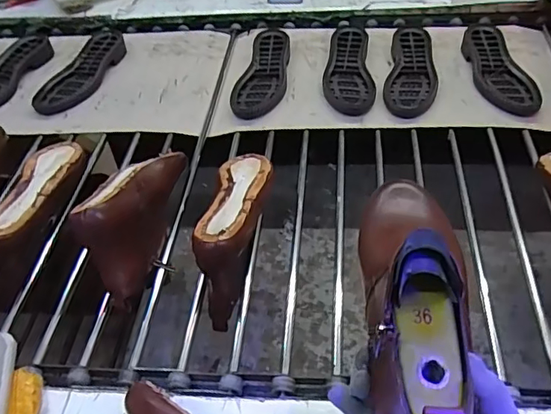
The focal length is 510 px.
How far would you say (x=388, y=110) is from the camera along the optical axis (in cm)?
87.6

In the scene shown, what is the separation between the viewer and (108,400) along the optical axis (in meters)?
0.523

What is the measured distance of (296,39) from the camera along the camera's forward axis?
1063mm

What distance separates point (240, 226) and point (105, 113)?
0.452m

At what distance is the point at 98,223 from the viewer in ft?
2.015

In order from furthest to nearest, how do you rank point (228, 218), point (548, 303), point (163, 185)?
1. point (548, 303)
2. point (163, 185)
3. point (228, 218)

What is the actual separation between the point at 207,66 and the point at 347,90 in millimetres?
293

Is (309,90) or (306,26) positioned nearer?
(309,90)

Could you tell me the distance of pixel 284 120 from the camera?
892mm

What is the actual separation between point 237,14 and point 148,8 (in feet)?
0.675

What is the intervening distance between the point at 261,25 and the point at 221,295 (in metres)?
0.692

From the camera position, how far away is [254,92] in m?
0.932

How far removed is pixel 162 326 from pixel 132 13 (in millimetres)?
726

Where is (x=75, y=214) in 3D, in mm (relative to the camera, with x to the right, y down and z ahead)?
(-239, 9, 610)

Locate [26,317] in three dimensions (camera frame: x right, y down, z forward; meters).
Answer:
(-0.310, 0.138, 0.637)

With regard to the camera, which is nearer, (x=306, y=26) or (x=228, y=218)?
(x=228, y=218)

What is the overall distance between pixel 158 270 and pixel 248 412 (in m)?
0.242

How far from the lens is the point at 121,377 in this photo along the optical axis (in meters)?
0.573

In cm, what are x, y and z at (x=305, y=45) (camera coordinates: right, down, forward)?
(6.2, -33.2, 105.0)

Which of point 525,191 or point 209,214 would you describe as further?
point 525,191

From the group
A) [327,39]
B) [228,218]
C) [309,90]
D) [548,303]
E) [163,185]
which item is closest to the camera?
[228,218]

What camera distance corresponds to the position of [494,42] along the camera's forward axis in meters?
0.964

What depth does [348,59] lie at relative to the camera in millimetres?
973
